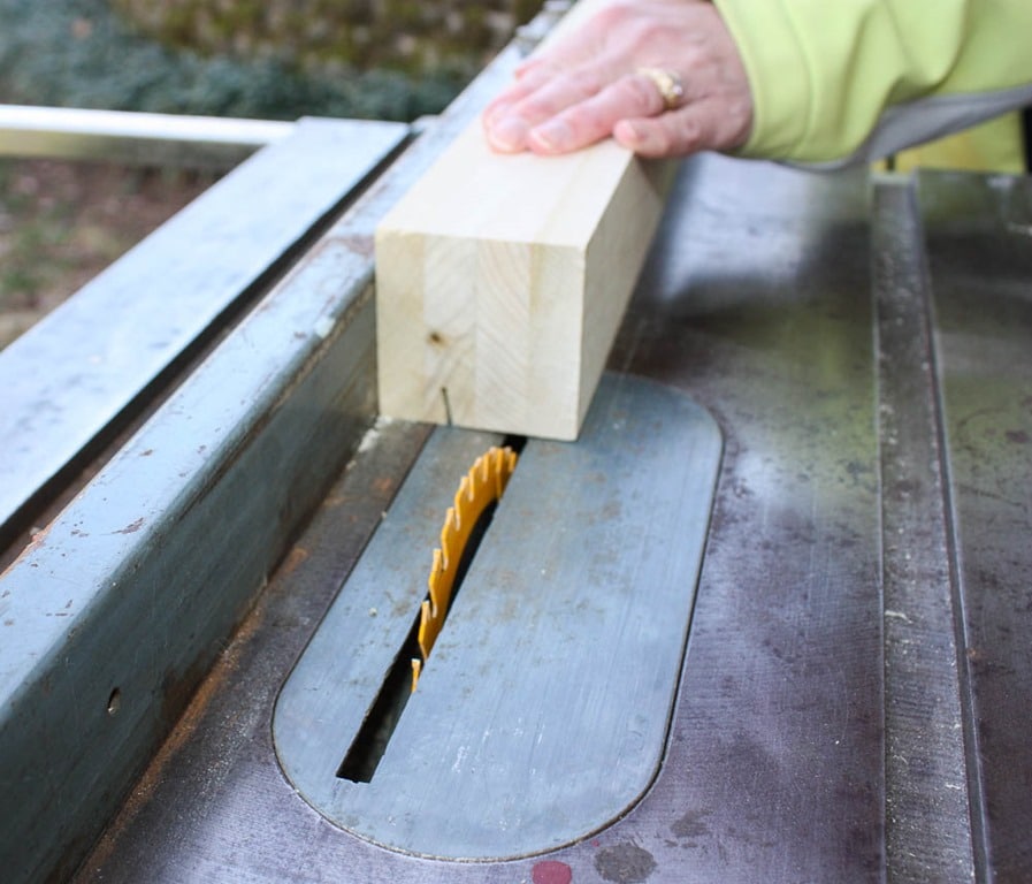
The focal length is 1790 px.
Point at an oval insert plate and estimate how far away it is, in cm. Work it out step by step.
Location: (519, 640)
Edge pixels: (367, 837), (695, 405)
Apparent size = sqrt((695 - 367)**2 + (837 - 405)**2) = 542 px
Actual size ~ 18.0 cm
Depth = focal length * actual size / apparent size = 1790 * 18.0 / 542 = 59.4 cm
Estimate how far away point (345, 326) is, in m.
0.669
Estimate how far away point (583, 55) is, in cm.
78.1
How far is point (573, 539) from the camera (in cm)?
64.4
